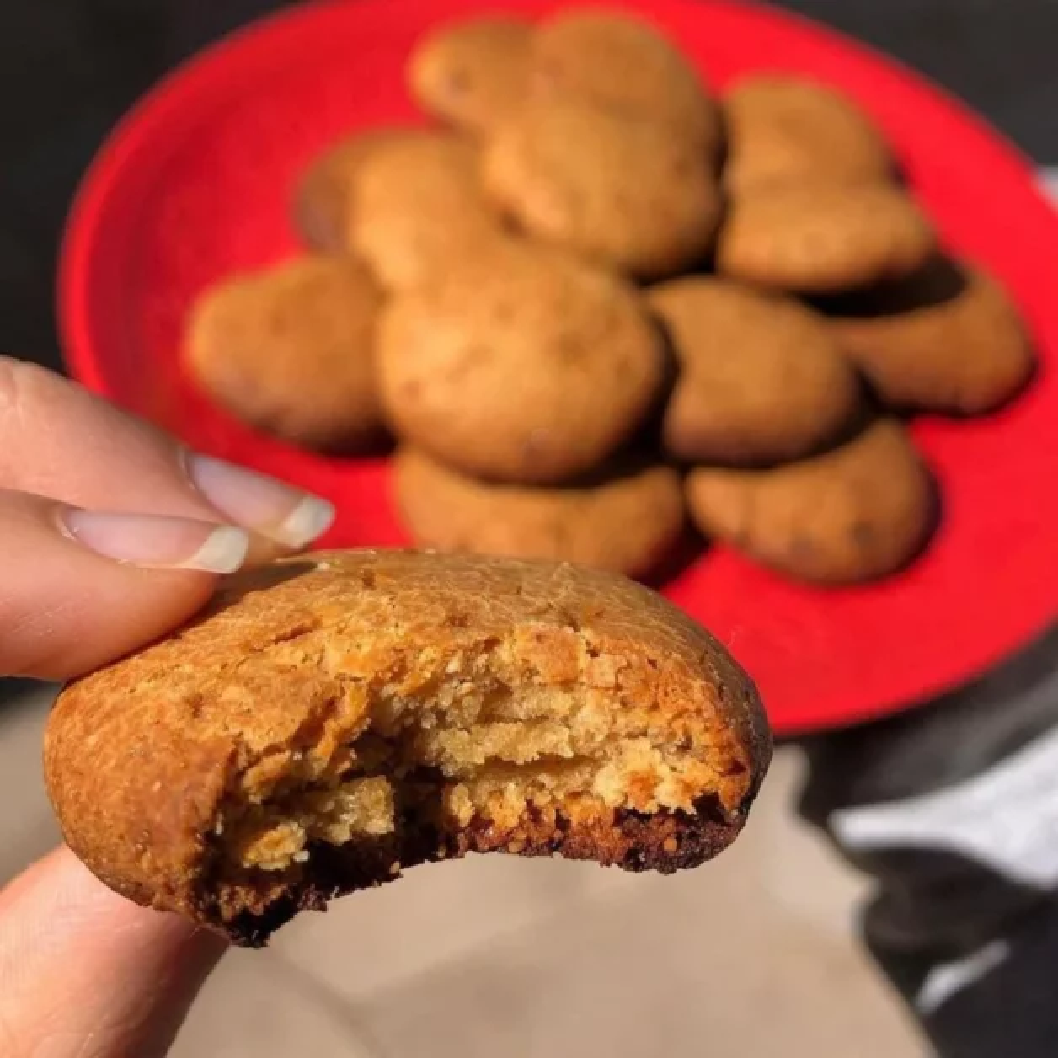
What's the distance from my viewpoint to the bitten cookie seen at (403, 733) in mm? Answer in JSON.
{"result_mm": 147}
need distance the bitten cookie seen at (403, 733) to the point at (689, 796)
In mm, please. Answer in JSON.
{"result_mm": 23}
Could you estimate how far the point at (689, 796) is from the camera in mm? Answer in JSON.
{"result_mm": 147}
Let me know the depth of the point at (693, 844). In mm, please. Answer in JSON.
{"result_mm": 151}
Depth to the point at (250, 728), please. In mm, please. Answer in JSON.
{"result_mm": 136}
